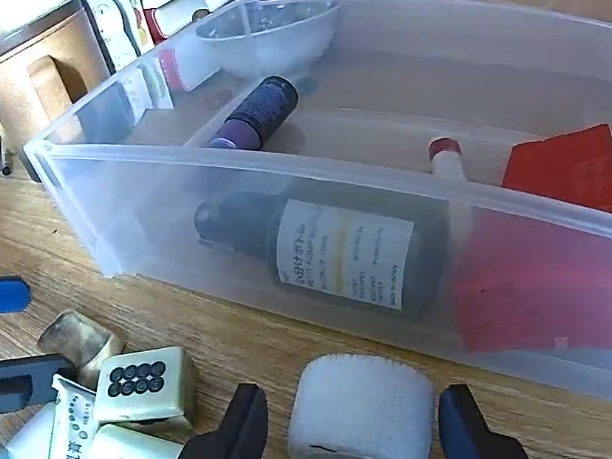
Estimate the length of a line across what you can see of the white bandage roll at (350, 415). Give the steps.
True size ≈ 3.5 cm
Endpoints: (293, 408), (432, 426)
Apparent size = √((432 - 293)² + (426 - 408)²) = 140 px
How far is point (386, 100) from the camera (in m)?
0.248
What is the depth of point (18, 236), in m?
0.237
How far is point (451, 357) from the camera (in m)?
0.149
